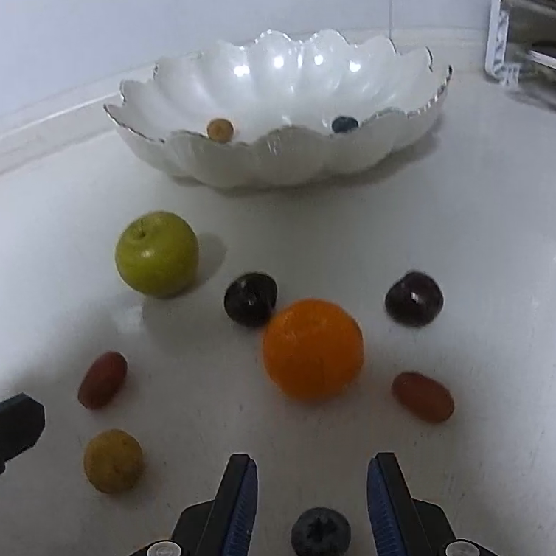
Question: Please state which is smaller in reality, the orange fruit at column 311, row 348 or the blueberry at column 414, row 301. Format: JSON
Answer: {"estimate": "blueberry"}

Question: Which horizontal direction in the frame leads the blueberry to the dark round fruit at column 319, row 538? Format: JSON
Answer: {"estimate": "left"}

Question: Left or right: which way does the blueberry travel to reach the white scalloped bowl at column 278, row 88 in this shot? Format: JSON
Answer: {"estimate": "left"}

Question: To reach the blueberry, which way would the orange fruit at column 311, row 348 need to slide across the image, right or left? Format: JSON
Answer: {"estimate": "right"}

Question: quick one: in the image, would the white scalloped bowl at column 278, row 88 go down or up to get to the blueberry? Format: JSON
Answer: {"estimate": "down"}

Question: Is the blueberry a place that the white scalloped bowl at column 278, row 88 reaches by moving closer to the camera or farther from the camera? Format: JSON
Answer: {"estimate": "closer"}

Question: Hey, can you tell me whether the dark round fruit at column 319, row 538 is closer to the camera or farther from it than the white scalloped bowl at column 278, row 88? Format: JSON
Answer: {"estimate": "closer"}

